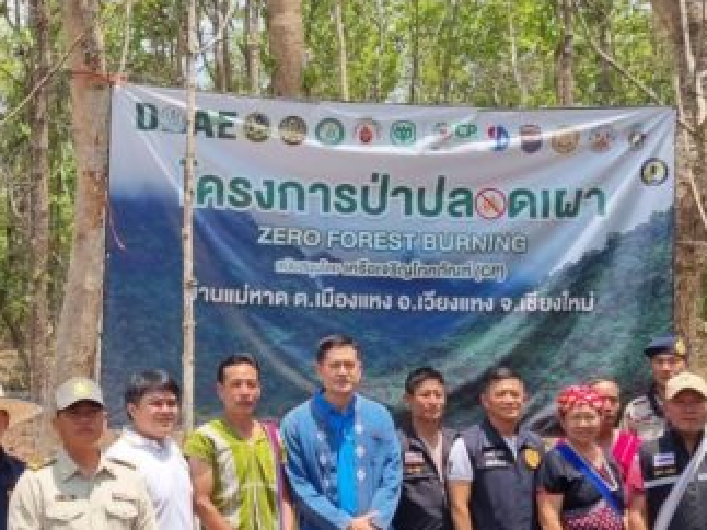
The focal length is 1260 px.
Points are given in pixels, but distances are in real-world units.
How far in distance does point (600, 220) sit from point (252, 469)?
2.67 metres

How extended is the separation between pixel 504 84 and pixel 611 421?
57.2ft

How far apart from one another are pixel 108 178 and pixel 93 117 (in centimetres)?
31

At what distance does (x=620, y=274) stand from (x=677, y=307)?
342 millimetres

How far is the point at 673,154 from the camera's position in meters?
6.86

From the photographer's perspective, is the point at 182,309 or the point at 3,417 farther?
the point at 182,309

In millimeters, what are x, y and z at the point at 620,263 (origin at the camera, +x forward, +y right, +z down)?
(6753, 1396, -3)

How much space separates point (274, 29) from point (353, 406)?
3673 millimetres

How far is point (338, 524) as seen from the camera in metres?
5.03

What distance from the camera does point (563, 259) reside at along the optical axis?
6.71 meters

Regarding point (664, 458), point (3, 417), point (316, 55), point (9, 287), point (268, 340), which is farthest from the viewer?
point (316, 55)

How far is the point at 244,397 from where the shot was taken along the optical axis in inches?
197

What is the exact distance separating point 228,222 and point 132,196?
19.9 inches

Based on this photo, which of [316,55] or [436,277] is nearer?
[436,277]

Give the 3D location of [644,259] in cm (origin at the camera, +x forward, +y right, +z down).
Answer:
(678, 153, -3)

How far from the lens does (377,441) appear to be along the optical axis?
5.28 meters

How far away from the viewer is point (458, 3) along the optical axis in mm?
20291

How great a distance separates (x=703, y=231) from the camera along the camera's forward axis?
6.77 m

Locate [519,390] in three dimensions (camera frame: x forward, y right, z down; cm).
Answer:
(544, 71, 54)

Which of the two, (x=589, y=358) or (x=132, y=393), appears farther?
(x=589, y=358)

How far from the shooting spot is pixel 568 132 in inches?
268

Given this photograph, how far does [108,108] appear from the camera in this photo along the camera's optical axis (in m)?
6.18

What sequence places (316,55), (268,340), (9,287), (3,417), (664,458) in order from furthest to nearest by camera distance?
(316,55), (9,287), (268,340), (664,458), (3,417)
